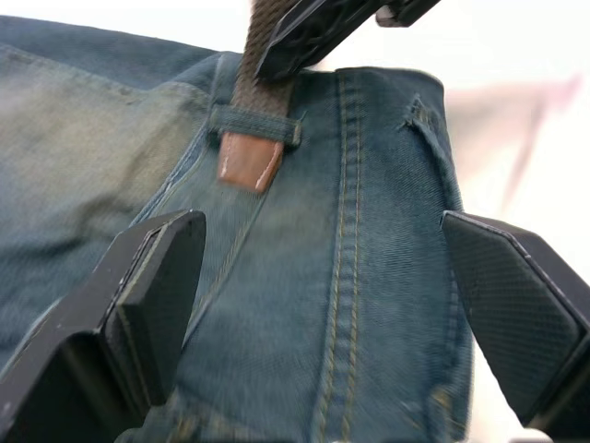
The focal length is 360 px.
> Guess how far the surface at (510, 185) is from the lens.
19.7 cm
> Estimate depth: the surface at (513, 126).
22.8 cm
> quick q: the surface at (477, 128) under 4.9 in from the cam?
No
